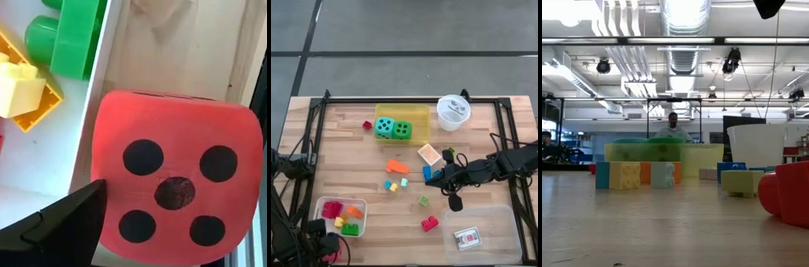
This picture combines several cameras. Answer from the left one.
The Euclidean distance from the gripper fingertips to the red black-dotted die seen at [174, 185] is 0.6cm.
